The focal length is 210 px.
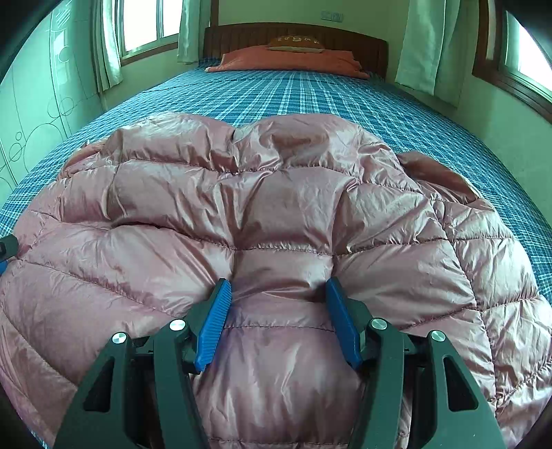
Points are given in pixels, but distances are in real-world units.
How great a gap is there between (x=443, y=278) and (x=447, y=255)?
0.024 meters

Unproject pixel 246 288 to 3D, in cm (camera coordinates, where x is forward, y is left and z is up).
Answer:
(11.2, 1.8, -3.1)

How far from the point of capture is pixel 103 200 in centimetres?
12.4

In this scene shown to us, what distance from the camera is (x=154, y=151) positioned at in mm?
142

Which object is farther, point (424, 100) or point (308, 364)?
point (424, 100)

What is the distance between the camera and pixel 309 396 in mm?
70

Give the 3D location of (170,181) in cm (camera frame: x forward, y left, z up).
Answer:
(13.2, 7.6, 3.6)

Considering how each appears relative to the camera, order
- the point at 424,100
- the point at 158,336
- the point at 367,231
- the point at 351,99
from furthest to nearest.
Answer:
the point at 424,100
the point at 351,99
the point at 367,231
the point at 158,336

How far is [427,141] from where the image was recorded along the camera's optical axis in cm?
31.7

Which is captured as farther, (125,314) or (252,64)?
(252,64)

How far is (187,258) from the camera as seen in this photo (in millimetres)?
114

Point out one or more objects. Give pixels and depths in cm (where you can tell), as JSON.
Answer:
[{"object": "wooden headboard", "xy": [345, 37]}, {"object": "brown cushion", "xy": [296, 43]}, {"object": "orange pillow", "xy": [289, 62], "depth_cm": 97.2}]

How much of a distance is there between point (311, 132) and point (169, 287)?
0.151 meters

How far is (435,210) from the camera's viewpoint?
153 mm

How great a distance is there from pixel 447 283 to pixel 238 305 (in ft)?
0.418

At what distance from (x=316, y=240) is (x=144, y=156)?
0.151 m

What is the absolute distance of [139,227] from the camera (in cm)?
12.0

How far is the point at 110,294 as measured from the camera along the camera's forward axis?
0.304ft
